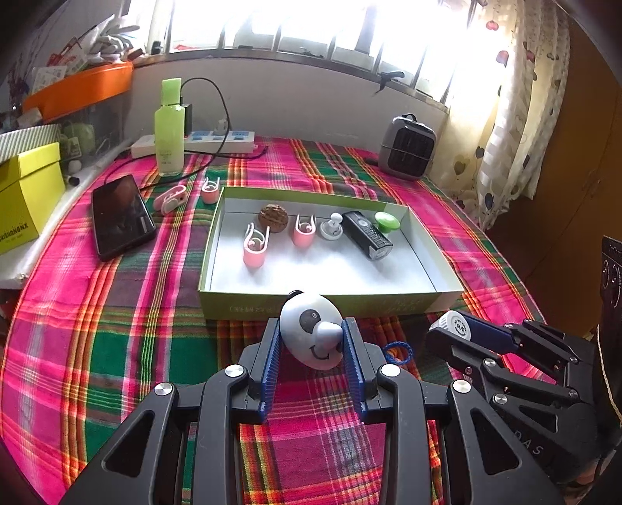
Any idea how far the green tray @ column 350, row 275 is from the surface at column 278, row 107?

513 millimeters

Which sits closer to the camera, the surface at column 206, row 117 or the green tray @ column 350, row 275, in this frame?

the green tray @ column 350, row 275

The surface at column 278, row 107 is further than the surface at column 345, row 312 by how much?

327 millimeters

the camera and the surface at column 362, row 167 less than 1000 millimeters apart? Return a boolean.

true

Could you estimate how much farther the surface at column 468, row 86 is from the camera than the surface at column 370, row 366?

395 millimeters

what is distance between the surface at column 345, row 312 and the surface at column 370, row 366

108 millimeters

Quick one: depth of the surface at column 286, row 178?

345 millimeters

